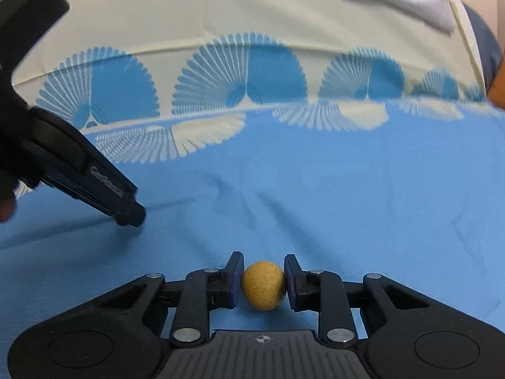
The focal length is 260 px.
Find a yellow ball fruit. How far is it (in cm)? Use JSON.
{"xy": [263, 285], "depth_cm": 12.1}
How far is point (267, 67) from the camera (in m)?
0.466
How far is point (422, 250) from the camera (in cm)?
18.0
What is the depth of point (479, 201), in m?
0.231
